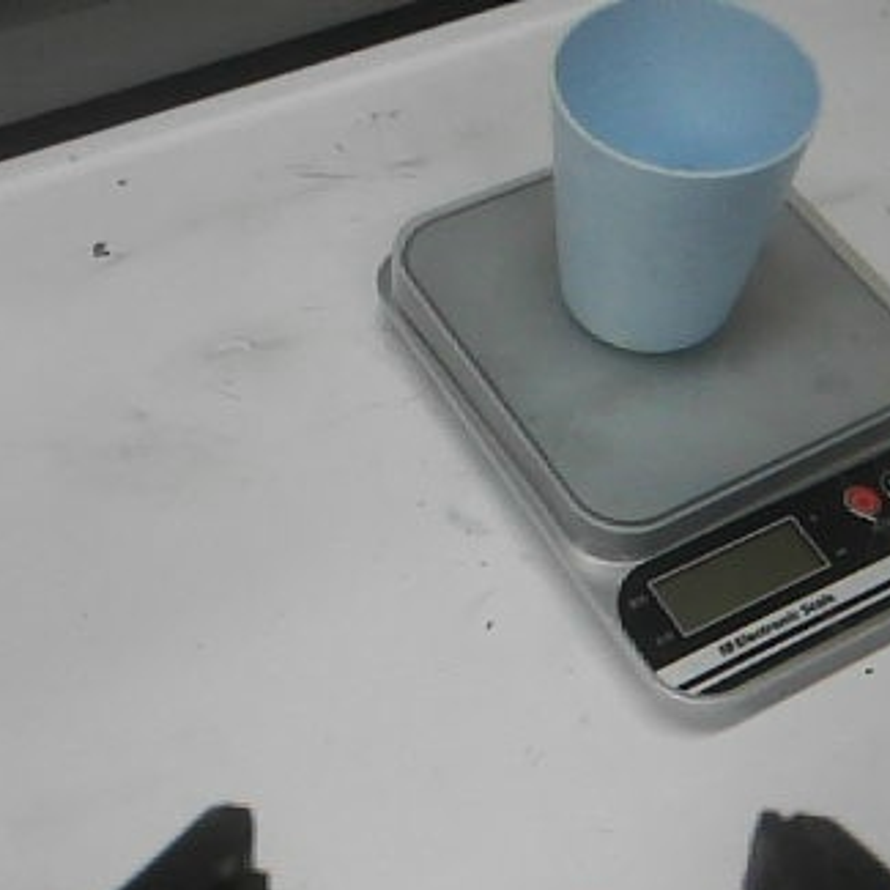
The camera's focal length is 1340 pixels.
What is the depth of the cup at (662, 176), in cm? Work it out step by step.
True size ~ 6.5 cm
Opposite edges: (554, 176), (790, 176)
Size in the image = 790 - 554 = 236 px
Distance = focal length * true size / size in the image = 1340 * 6.5 / 236 = 36.9 cm
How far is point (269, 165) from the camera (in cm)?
51.9
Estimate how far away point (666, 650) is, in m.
0.39
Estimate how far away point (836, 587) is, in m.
0.40
